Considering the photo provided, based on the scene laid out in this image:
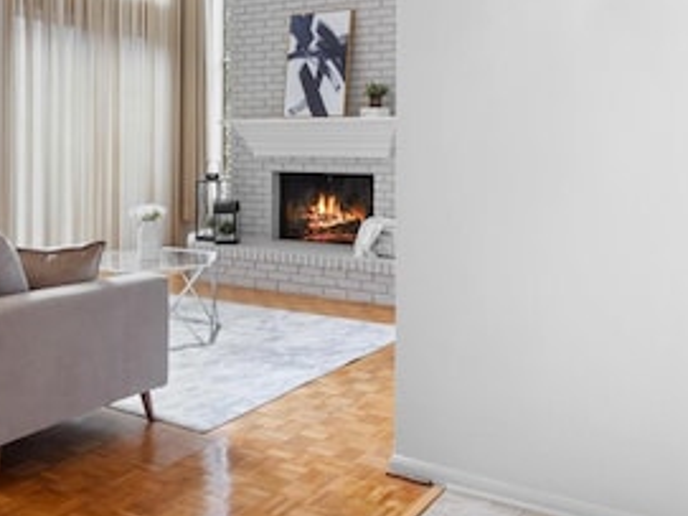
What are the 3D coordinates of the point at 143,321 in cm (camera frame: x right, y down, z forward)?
(-77, 23, 304)

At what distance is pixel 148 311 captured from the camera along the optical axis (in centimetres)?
306

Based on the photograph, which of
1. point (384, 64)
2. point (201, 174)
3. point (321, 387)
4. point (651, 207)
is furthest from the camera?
point (201, 174)

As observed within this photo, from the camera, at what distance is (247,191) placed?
21.3 feet

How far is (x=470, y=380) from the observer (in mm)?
2529

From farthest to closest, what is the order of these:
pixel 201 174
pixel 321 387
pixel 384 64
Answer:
pixel 201 174 > pixel 384 64 > pixel 321 387

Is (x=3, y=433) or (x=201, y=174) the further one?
(x=201, y=174)

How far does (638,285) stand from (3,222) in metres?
4.99

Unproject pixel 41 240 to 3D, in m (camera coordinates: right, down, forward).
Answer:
(-2.40, -0.17, 6.26)

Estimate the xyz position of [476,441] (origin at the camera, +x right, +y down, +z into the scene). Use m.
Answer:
(0.42, 0.57, 2.55)

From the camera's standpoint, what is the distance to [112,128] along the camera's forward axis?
6655 mm

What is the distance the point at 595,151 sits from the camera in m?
2.20

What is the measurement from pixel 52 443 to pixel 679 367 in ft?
7.27

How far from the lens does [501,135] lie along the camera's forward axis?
92.6 inches

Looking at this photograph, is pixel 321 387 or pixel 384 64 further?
pixel 384 64

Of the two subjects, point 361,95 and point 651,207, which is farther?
point 361,95

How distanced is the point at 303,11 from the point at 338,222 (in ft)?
5.60

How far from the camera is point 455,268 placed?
251 cm

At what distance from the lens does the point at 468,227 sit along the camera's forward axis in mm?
2464

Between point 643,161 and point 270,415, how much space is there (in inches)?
73.8

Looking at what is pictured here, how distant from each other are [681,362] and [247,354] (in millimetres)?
2495

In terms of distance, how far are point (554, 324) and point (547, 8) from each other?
943 millimetres

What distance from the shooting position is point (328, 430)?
315 centimetres
